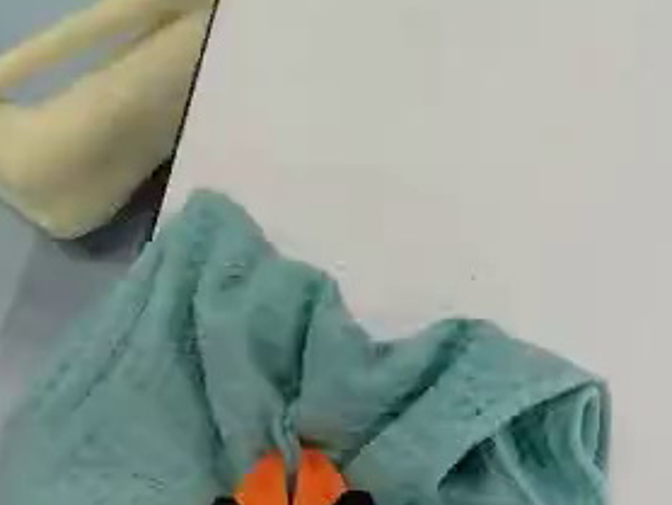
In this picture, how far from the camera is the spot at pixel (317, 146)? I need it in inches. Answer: 9.5 inches
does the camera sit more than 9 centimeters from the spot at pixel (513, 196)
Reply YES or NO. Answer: YES
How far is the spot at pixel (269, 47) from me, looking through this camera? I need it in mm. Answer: 266 millimeters
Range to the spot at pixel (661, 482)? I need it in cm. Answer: 18.0 centimeters
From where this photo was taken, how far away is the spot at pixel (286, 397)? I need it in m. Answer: 0.183 meters
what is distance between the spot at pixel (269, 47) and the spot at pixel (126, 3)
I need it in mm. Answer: 800 millimeters
